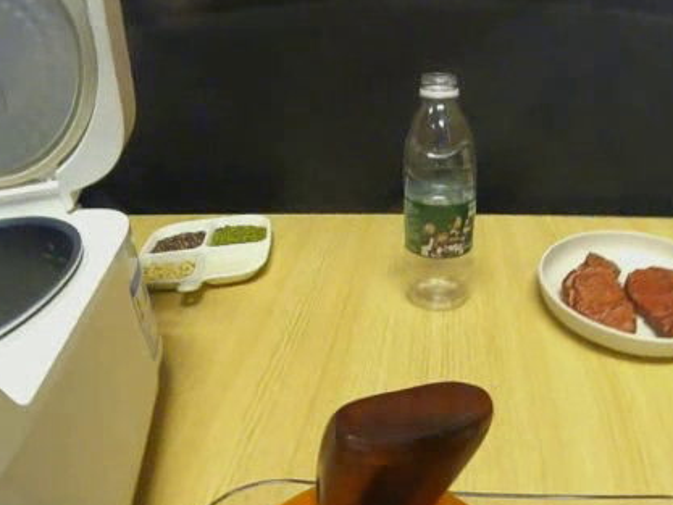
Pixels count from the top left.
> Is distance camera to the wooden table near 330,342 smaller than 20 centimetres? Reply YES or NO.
NO
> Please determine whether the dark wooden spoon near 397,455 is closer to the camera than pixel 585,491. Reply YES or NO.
YES
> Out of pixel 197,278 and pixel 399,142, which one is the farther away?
It would be pixel 399,142.
